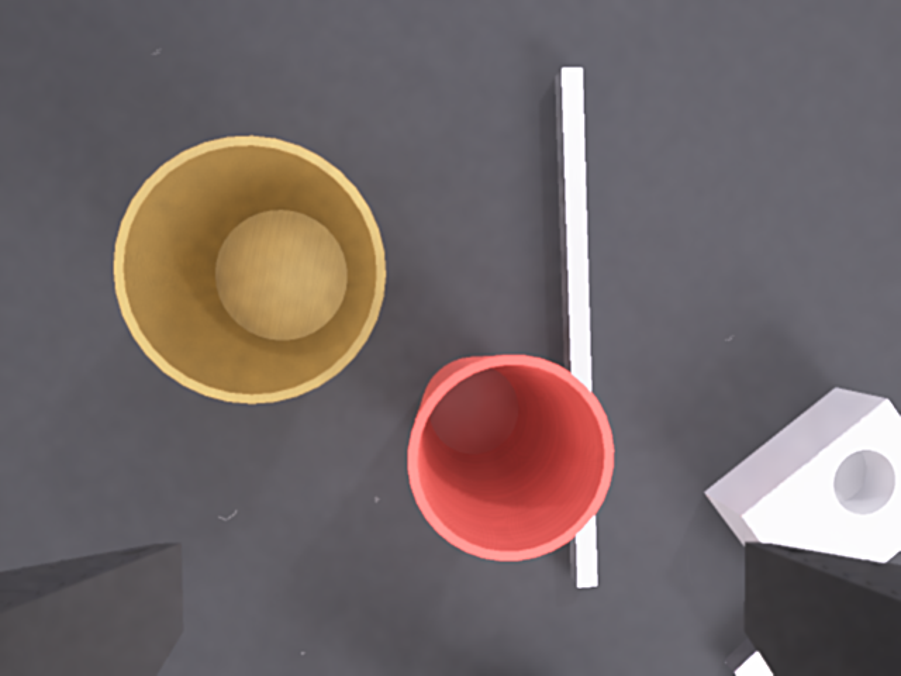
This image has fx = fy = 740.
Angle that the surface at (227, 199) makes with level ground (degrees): 80°
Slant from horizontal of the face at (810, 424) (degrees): 90°
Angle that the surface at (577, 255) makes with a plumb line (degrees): 90°
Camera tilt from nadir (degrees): 7°
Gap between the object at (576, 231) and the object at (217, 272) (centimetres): 9.1 cm
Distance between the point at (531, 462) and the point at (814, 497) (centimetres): 12.8 cm
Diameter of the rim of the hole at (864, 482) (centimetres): 2.9 cm
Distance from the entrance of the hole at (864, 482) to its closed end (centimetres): 2.0 cm
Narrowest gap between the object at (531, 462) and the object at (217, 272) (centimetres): 2.8 cm
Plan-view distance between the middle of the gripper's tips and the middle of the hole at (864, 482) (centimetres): 19.7 cm
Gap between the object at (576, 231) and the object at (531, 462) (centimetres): 1.9 cm
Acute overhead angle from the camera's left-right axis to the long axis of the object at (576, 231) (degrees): 88°
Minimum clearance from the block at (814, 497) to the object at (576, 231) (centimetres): 5.8 cm
